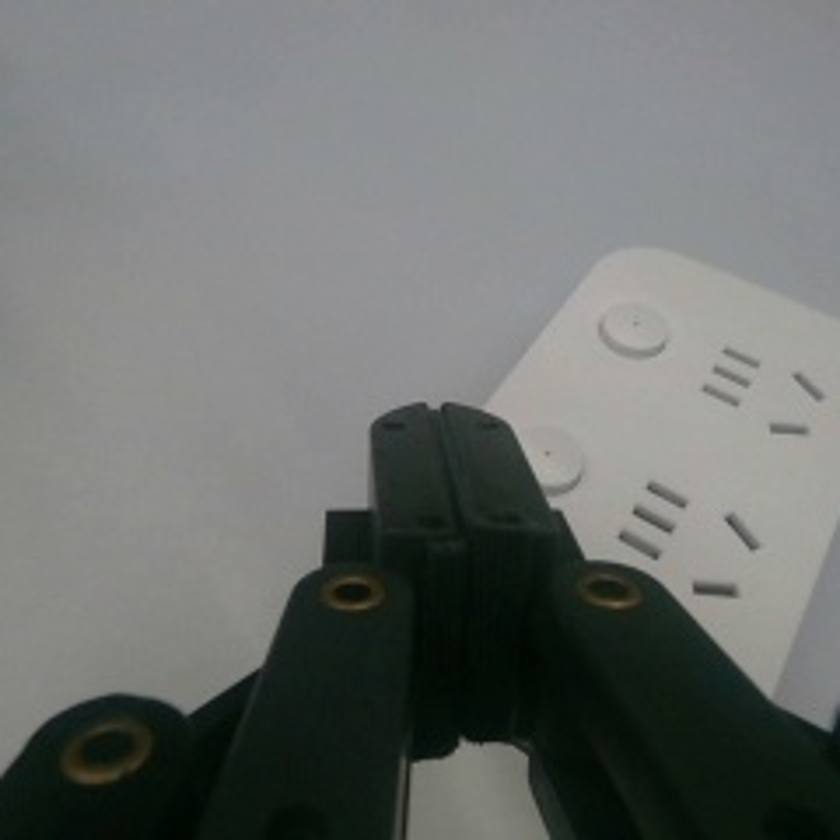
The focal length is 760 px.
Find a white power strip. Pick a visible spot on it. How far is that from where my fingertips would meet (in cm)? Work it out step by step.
Where the fingertips would meet: at (412, 463), depth: about 11.2 cm
White power strip: at (691, 393), depth: about 15.8 cm
Ahead = object depth - fingertip depth = 15.8 - 11.2 = 4.6 cm
Right of the fingertips: about 6.2 cm
Down from the fingertips: about -1.2 cm
Straight-line distance = sqrt(ahead^2 + right^2 + down^2) = sqrt(4.6^2 + 6.2^2 + (-1.2)^2) = 7.8 cm
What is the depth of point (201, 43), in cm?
31.5
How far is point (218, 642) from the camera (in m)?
0.159
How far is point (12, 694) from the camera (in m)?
0.152
